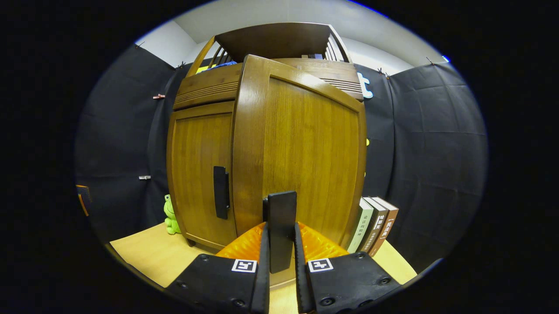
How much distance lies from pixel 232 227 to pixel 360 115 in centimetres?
46.0

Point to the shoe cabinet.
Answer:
(262,48)

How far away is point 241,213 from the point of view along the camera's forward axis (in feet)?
0.426

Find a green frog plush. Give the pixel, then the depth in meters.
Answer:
(170,216), 0.436 meters

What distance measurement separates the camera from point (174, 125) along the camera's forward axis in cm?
33.4

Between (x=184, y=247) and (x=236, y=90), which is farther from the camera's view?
(x=184, y=247)

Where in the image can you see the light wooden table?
(144,253)

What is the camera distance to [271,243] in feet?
0.386

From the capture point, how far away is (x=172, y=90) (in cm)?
74.8

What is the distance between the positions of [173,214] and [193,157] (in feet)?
1.219

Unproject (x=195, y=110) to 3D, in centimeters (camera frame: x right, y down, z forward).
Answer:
(-24.2, -16.2, 32.6)

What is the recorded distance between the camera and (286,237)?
4.98 inches

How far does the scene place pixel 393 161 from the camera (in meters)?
0.818

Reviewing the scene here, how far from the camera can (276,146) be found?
156 mm

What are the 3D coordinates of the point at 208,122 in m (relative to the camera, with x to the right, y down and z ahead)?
(-0.191, -0.114, 0.325)

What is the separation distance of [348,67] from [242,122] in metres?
0.367

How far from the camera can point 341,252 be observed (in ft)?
0.237

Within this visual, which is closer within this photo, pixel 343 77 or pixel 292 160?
pixel 292 160

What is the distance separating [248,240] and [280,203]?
49 mm

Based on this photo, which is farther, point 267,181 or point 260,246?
point 267,181
